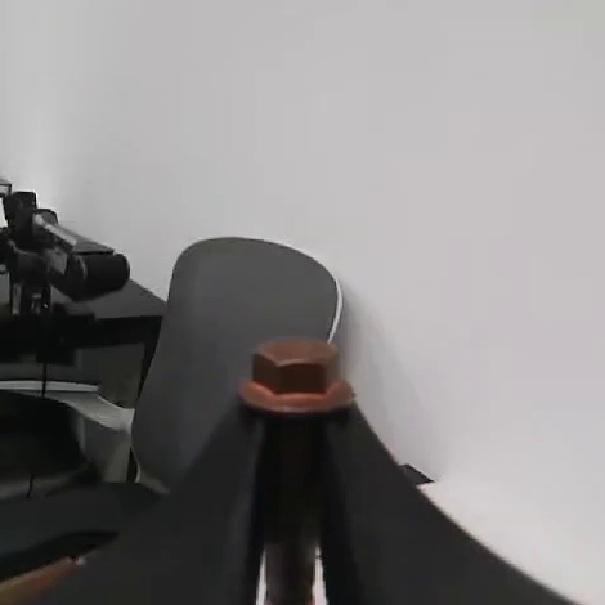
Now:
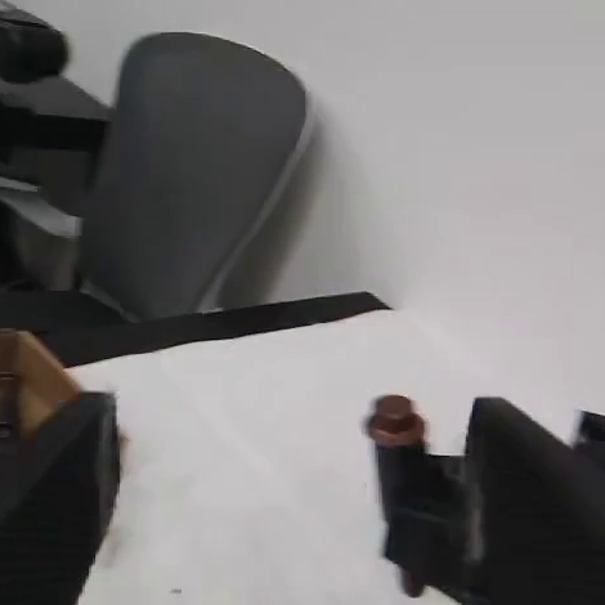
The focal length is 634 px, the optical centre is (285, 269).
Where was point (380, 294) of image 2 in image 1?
[421, 466]
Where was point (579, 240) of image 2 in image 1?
[603, 409]
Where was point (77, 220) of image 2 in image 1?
[131, 412]
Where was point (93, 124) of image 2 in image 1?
[147, 318]
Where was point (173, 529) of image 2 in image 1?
out of view
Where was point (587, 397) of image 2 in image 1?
out of view
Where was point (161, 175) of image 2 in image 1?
[206, 364]
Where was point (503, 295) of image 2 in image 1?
[543, 465]
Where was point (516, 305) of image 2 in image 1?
[557, 476]
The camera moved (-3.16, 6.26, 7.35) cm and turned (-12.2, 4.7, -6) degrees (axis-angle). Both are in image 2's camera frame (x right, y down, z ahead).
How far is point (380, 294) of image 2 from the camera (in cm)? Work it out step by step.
Same point in image 1: (421, 466)
Lens distortion: small
Without the rotation = (421, 466) rotated by (12.2, -4.7, 6) degrees = (350, 333)
Shift in y = 333 - 294 = 39 px
Pixels from centre = 333 - 269 = 64 px
Depth = (focal length × move down - pixels from centre × move ahead) / shift = (634 × 6.26 - 64 × 7.35) / 39 = (3968.84 - 470.4) / 39 = 3498.44 / 39 = 89.7 cm
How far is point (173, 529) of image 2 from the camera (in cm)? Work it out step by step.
Same point in image 1: out of view, so can't triangulate
Depth by eye ≈ 44.3 cm
